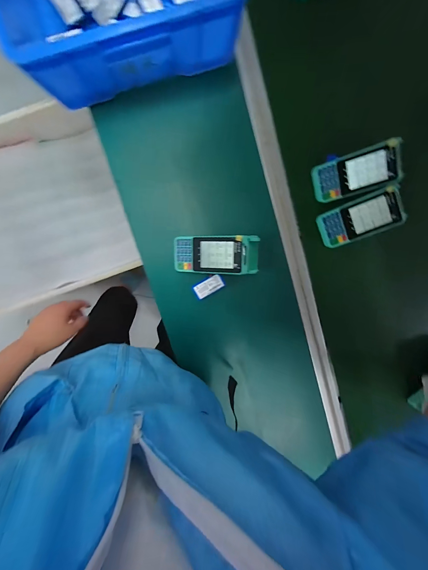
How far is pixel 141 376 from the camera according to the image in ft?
1.296

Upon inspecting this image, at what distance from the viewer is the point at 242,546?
0.506 ft

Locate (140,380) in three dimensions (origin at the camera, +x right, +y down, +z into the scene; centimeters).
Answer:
(-11.3, 14.4, 38.6)

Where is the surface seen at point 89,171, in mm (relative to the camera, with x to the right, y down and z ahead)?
(-400, -362, 801)

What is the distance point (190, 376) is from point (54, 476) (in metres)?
0.279

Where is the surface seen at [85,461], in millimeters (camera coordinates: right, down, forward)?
(-96, 132, 191)

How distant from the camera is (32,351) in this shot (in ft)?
1.340

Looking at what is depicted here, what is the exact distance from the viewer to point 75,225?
0.836 meters

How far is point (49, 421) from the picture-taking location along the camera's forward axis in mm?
311

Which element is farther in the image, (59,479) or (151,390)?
(151,390)

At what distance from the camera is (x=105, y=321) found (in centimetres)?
102.6

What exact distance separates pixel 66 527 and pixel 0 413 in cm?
30.8

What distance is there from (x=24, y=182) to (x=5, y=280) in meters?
0.310

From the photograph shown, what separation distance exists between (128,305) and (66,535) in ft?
3.428

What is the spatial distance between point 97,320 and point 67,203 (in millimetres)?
453

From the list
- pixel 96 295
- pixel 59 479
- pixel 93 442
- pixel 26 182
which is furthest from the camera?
pixel 96 295

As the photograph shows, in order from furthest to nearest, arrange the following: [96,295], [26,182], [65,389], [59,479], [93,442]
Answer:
[96,295], [26,182], [65,389], [93,442], [59,479]

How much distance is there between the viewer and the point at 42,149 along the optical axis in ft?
2.478

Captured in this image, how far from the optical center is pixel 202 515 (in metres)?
0.165

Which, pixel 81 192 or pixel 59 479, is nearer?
pixel 59 479

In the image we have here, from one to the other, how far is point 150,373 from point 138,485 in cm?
22.2

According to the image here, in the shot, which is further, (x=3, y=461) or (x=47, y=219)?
(x=47, y=219)

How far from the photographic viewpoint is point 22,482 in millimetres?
171
